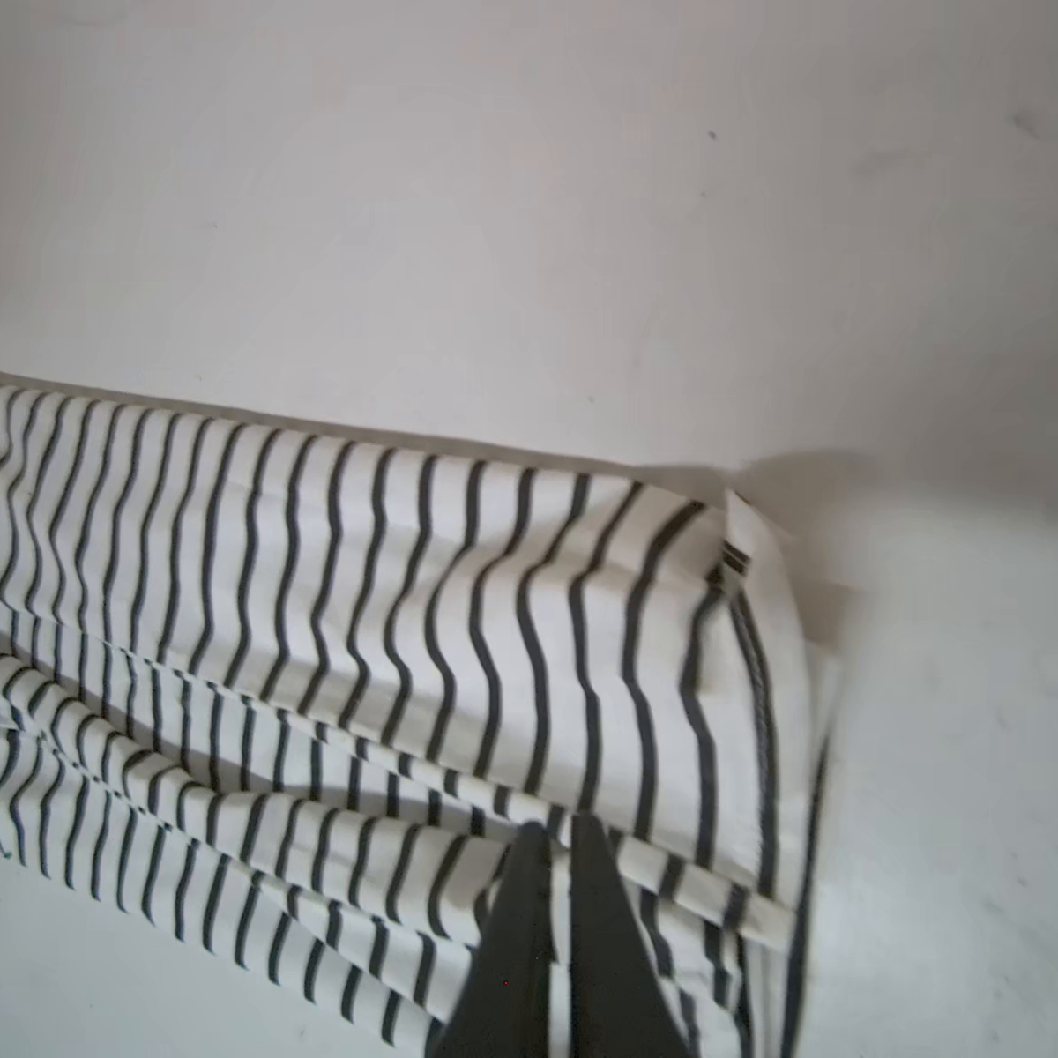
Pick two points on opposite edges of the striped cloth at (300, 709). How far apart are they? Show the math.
Actual size ≈ 21.5 cm
Endpoints: (255, 971), (348, 440)
Size in the image = sqrt((348 - 255)^2 + (971 - 440)^2) = 539 px
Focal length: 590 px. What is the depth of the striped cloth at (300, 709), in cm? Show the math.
Distance from the camera = focal length * actual size / size in the image = 590 * 21.5 / 539 = 23.5 cm
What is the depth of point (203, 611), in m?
0.26
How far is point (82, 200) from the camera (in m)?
0.28
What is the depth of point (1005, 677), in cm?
15.5
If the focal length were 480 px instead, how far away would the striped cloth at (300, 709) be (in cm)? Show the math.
Distance from the camera = focal length * actual size / size in the image = 480 * 21.5 / 539 = 19.1 cm
